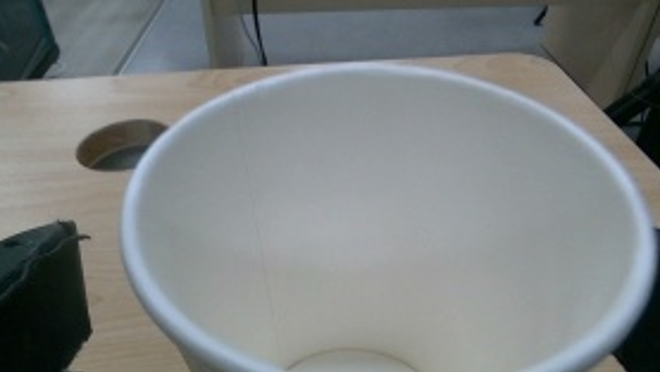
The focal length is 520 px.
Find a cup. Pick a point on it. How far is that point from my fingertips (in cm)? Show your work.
Where the fingertips would meet: at (336, 249), depth ≈ 11.2 cm
Cup: at (391, 242), depth ≈ 13.0 cm
Forward = object depth - fingertip depth = 13.0 - 11.2 = 1.8 cm
Right of the fingertips ≈ 1.5 cm
Down from the fingertips ≈ 0.0 cm
Total distance = sqrt(forward^2 + right^2 + down^2) = sqrt(1.8^2 + 1.5^2 + 0.0^2) = 2.3 cm
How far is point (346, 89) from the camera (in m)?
0.113
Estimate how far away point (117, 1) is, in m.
2.538
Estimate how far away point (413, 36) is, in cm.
204.1
